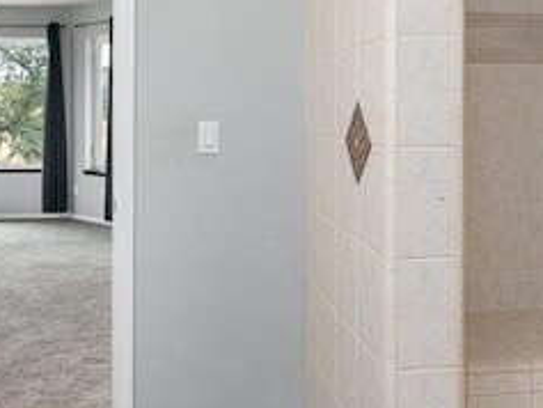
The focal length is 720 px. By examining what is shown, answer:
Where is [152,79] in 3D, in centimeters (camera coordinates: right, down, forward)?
(-41, -43, 239)

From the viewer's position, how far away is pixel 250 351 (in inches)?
100

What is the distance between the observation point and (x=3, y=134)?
8.54 meters

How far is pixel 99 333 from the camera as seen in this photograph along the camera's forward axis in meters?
4.16

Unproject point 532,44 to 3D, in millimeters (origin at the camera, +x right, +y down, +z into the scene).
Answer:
(928, -573, 2566)

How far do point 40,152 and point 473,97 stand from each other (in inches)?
277

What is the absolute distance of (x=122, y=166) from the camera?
2.42 meters

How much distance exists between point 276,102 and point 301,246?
51 centimetres

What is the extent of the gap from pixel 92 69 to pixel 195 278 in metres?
6.24

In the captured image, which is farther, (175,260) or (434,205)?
(175,260)

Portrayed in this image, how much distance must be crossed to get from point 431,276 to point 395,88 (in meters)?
0.43

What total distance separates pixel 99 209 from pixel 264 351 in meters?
6.03

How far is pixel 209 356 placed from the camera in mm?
2523

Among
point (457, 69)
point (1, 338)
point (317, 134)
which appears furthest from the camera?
point (1, 338)

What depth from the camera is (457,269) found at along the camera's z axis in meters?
1.67

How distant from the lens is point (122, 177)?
242 cm

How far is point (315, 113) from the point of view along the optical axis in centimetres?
234

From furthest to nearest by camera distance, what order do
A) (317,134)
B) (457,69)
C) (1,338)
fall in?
(1,338)
(317,134)
(457,69)

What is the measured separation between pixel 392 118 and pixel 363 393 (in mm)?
723

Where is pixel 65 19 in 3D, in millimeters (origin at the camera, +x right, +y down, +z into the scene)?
(-2431, -2177, 8214)

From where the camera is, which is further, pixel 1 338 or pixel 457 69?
pixel 1 338

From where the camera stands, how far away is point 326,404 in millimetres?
2283

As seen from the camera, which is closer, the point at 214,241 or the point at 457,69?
the point at 457,69
